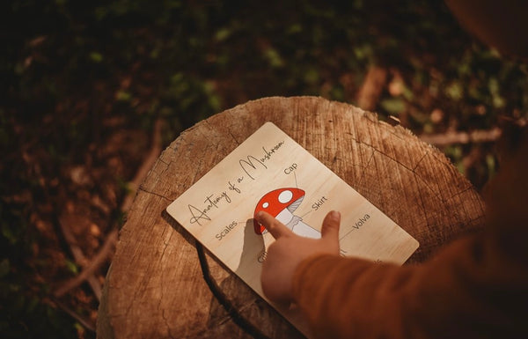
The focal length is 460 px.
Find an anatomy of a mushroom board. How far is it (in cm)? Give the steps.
Location: (285, 200)
Edges: (183, 193), (417, 242)
Span in the image = sqrt((417 - 183)**2 + (242 - 193)**2) = 239 px
Real span ~ 26.0 cm
Distance from the camera = focal length * real span / span in the image = 460 * 26.0 / 239 = 50.0 cm
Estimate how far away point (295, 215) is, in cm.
50.3
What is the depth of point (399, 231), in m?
0.500
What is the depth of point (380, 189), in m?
0.522
